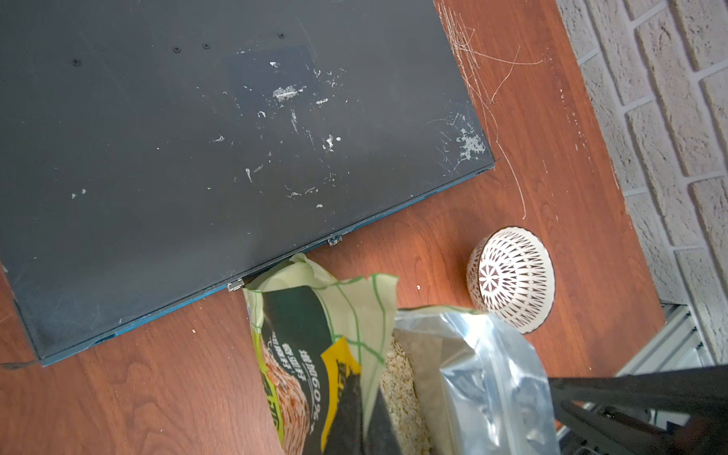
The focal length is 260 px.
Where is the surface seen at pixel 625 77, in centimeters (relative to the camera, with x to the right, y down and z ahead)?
(46.7, -25.1, 47.8)

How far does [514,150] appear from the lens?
40.9 cm

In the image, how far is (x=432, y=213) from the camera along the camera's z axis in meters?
0.342

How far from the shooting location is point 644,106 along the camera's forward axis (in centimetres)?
46.6

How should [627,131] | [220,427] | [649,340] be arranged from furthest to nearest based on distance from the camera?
[627,131], [649,340], [220,427]

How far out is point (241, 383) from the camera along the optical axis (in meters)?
0.246

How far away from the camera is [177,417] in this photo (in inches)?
8.91

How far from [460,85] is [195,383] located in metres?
0.410

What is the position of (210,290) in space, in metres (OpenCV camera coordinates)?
(-0.123, 0.047, 0.212)

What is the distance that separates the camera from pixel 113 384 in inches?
8.48

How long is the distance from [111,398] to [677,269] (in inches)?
32.79

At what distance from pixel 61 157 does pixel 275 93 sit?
163 millimetres

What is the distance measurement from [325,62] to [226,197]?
6.36 inches

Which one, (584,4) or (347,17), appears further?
(584,4)

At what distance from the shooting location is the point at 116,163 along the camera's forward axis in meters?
0.202

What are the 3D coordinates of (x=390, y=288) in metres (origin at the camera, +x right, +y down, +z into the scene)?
(0.009, 0.019, 0.087)

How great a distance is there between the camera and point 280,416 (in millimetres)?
143

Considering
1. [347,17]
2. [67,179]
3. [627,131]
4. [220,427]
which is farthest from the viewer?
[627,131]

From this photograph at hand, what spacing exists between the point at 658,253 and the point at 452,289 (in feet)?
1.564

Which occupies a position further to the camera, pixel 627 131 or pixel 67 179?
pixel 627 131

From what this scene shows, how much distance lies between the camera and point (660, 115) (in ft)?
1.482

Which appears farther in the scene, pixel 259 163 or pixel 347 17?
pixel 347 17

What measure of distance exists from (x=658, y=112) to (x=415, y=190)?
49.5 centimetres
